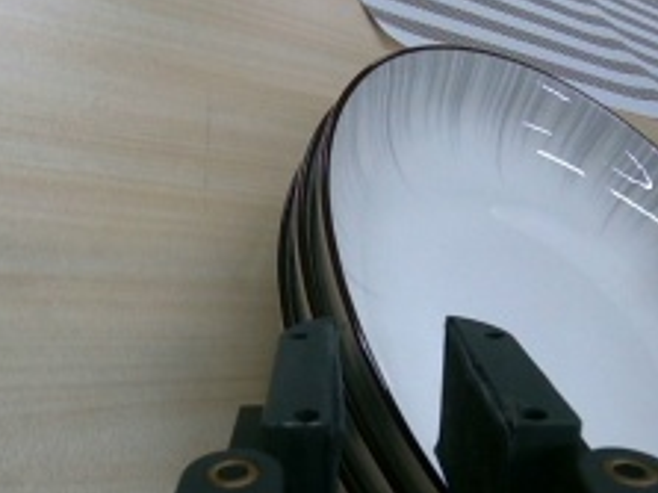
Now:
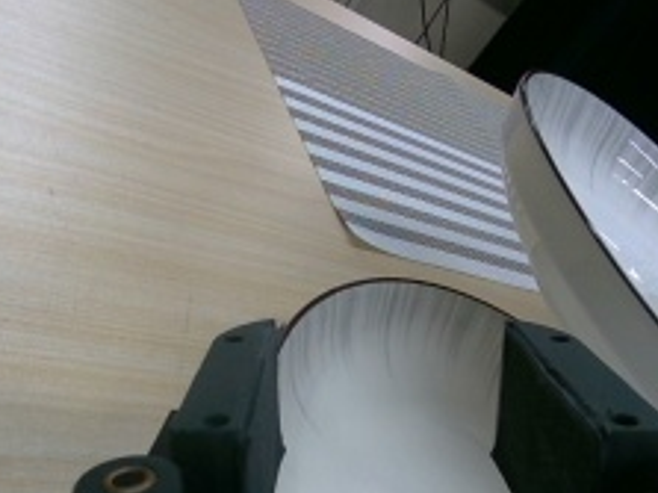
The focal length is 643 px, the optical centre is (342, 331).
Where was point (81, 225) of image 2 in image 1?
[78, 23]
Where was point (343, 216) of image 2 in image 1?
[372, 14]
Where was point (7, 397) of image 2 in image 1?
[20, 213]
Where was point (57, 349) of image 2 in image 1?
[68, 162]
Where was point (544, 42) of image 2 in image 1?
out of view
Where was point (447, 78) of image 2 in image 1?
out of view
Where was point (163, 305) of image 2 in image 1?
[180, 113]
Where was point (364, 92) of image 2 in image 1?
out of view
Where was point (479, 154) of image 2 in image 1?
out of view
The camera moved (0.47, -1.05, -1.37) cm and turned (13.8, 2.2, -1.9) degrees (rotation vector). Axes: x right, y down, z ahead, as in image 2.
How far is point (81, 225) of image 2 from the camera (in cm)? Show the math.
Match in image 1: (78, 23)
Lens distortion: small
With the camera's turn undone = (78, 23) rotated by (-13.8, -2.2, 1.9) degrees = (79, 185)
Parallax in y = 185 − 225 = -40 px
Pixels from centre = 185 − 331 = -146 px
Depth = (focal length × move down − pixels from centre × move ahead) / parallax = (643 × (-1.05) − (-146) × (-1.37)) / (-40) = (-675.15 − 200.02) / (-40) = -875.17 / (-40) = 21.9 cm
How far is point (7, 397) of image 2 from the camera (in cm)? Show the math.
Match in image 1: (20, 213)
Lens distortion: small
With the camera's turn undone = (20, 213) rotated by (-13.8, -2.2, 1.9) degrees = (-4, 357)
Parallax in y = 357 − 397 = -40 px
Pixels from centre = 357 − 331 = 26 px
Depth = (focal length × move down − pixels from centre × move ahead) / parallax = (643 × (-1.05) − 26 × (-1.37)) / (-40) = (-675.15 − (-35.62)) / (-40) = -639.53 / (-40) = 16.0 cm
